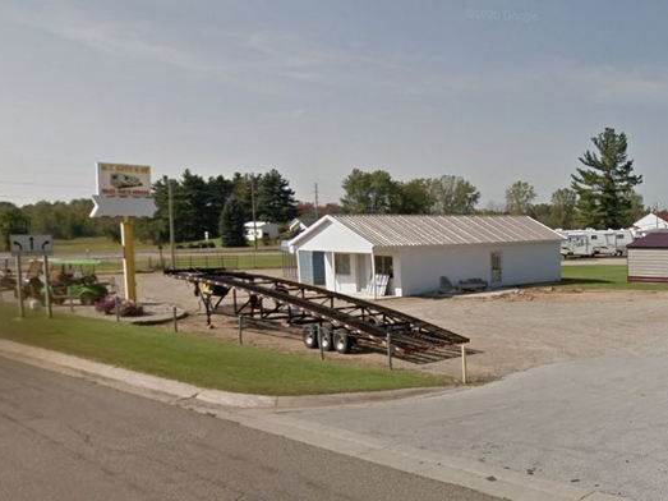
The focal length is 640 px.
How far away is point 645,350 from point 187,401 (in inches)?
432

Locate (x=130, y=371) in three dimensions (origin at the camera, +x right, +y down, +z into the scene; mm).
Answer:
(-3882, 2331, 12863)

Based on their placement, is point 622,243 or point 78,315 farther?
point 622,243

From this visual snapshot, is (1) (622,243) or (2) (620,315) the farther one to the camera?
(1) (622,243)

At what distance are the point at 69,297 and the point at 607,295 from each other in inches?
942

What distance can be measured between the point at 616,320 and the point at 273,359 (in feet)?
41.1

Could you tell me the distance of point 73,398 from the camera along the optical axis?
11.0 meters

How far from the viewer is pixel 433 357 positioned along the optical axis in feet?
50.3

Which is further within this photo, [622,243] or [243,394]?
[622,243]

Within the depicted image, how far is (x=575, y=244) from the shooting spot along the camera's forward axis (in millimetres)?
61815

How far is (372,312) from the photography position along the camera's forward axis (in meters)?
20.9

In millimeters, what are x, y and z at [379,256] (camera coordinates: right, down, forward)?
(2336, 291, 32120)

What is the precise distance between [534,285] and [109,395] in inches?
1091

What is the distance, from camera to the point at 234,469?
7.13 m

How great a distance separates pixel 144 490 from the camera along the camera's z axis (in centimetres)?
662

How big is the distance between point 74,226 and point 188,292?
38.2m

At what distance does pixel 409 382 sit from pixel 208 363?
4.16m

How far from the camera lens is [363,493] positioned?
20.6ft

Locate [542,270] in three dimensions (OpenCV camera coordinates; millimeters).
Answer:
(12211, 1166, 36606)

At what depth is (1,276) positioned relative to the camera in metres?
34.8

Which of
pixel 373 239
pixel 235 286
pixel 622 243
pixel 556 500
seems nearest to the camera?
pixel 556 500

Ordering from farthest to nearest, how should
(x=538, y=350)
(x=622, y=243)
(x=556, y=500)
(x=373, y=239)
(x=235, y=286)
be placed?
(x=622, y=243), (x=373, y=239), (x=235, y=286), (x=538, y=350), (x=556, y=500)

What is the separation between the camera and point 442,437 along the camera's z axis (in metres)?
8.11
